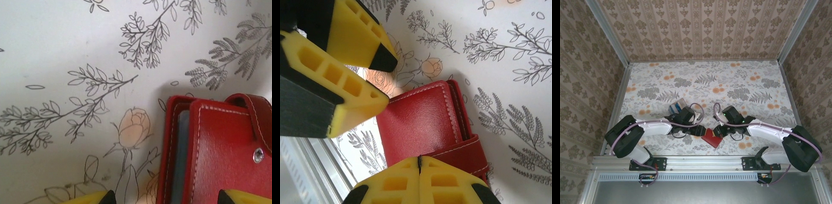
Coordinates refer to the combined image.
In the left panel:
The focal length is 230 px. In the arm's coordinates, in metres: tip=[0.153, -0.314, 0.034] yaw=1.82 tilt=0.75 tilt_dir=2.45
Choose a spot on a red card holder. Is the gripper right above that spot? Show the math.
Red card holder: at (226, 168)
Where the gripper would land: (141, 186)
Gap right in the image ~ 0.036 m
Gap up in the image ~ 0.006 m
Image right, in the arm's axes = (cos(yaw), sin(yaw)) = (cos(1.82), sin(1.82)) = (-0.247, 0.969)
Image up, in the arm's axes = (-sin(yaw), cos(yaw)) = (-0.969, -0.247)
Move = gap right * image right + gap up * image up = 0.036 * (-0.247, 0.969) + 0.006 * (-0.969, -0.247) = (-0.015, 0.033) m
New position = tip + move = (0.153, -0.314) + (-0.015, 0.033) = (0.138, -0.281) m
Distance to move = sqrt((-0.015)**2 + 0.033**2) = 0.036 m
Lined up (within 0.02 m)? 0.036 >= 0.02, so no
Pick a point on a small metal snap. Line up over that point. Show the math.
Small metal snap: at (258, 156)
Where the gripper would land: (141, 186)
Gap right in the image ~ 0.062 m
Gap up in the image ~ 0.009 m
Image right, in the arm's axes = (cos(yaw), sin(yaw)) = (cos(1.82), sin(1.82)) = (-0.247, 0.969)
Image up, in the arm's axes = (-sin(yaw), cos(yaw)) = (-0.969, -0.247)
Move = gap right * image right + gap up * image up = 0.062 * (-0.247, 0.969) + 0.009 * (-0.969, -0.247) = (-0.024, 0.058) m
New position = tip + move = (0.153, -0.314) + (-0.024, 0.058) = (0.129, -0.256) m
Distance to move = sqrt((-0.024)**2 + 0.058**2) = 0.063 m
Lined up to begin with (within 0.02 m)? 0.063 >= 0.02, so no
